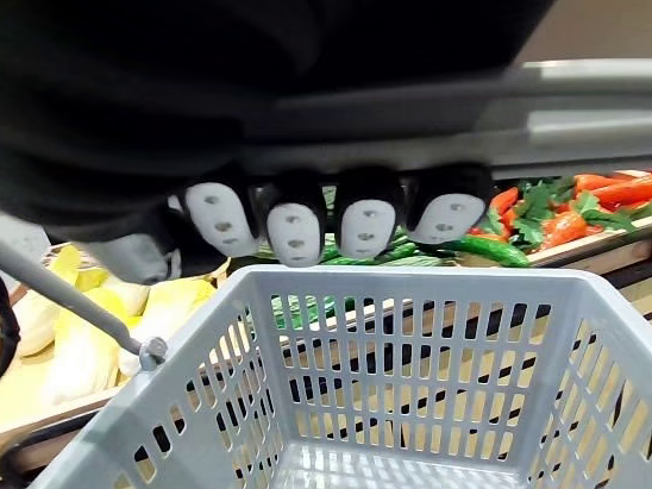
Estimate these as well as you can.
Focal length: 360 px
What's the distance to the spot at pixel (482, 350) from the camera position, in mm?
272 millimetres

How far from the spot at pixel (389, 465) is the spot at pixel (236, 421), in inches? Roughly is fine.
6 inches

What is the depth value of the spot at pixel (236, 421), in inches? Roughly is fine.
10 inches

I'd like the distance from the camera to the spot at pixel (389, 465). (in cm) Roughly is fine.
31 centimetres

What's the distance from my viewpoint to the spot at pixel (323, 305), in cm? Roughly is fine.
29 centimetres

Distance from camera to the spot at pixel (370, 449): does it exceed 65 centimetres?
nope

